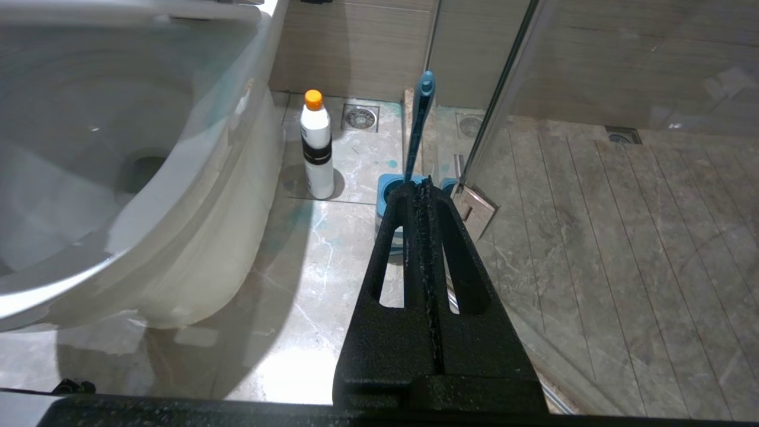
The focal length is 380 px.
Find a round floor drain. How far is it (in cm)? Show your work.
Pixel: (359, 117)
Endpoints: (345, 119), (375, 119)
Span in pixels = 375 - 345 = 30 px
Actual span ~ 8.3 cm
Depth = focal length * actual span / span in pixels = 380 * 8.3 / 30 = 105.1 cm
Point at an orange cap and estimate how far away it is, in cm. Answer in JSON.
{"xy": [312, 96], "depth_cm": 70.1}
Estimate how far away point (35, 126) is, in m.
0.551
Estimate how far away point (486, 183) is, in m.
0.502
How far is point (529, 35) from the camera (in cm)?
34.3
